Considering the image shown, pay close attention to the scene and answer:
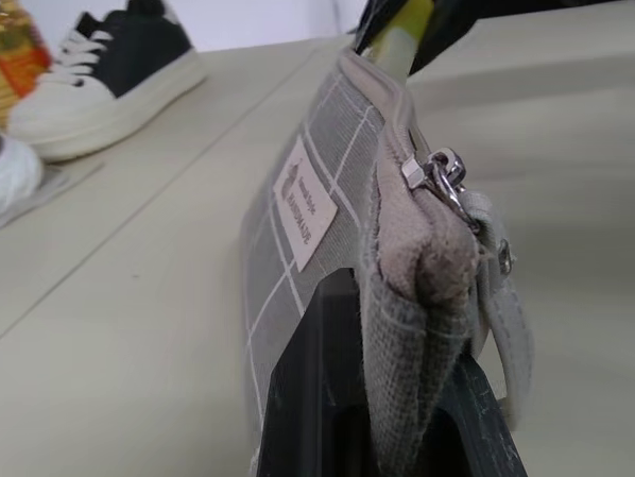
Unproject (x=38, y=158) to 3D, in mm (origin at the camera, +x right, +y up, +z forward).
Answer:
(-247, 71, 371)

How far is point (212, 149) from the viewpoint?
0.38 meters

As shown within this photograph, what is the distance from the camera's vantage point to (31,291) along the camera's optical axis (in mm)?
255

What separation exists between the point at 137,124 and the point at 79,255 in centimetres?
22.2

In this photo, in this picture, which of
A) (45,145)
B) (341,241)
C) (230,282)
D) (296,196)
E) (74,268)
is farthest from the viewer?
(45,145)

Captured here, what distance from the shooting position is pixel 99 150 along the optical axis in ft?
1.41

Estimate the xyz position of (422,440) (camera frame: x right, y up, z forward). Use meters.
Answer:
(0.015, -0.028, 0.057)

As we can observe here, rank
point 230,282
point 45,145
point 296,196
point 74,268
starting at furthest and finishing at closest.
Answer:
point 45,145 > point 74,268 > point 230,282 > point 296,196

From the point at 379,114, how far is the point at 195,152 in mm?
296

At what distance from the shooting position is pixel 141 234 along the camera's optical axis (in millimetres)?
282

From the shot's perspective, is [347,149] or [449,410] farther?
[347,149]

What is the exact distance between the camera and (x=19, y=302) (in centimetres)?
24.8

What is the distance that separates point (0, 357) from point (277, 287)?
164mm

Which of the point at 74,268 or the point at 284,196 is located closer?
the point at 284,196

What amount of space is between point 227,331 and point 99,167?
0.28 m

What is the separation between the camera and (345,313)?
0.07 metres

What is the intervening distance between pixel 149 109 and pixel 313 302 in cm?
46.1

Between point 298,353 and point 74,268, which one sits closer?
point 298,353

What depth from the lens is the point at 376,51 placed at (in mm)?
152

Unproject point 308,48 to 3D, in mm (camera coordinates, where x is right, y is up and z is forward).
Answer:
(-13, 271, 600)

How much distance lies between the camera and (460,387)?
61 mm

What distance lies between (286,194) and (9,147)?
31.2cm

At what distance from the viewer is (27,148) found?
36.5cm
